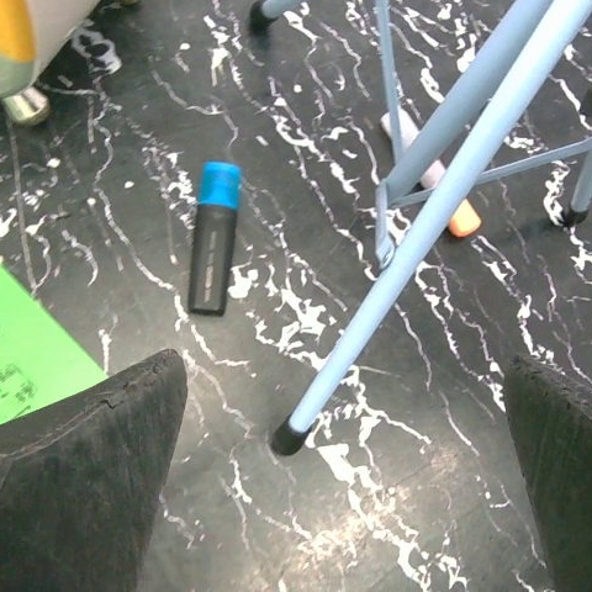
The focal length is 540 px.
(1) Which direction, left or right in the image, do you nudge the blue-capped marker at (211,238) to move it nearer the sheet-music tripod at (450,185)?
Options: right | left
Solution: right
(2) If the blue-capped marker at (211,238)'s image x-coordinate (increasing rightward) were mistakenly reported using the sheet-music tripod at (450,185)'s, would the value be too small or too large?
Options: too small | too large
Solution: too large
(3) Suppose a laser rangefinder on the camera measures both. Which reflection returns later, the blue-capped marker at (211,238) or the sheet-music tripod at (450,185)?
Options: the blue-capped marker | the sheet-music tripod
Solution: the blue-capped marker
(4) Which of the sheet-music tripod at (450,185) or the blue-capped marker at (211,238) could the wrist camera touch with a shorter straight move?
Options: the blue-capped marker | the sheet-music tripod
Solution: the sheet-music tripod
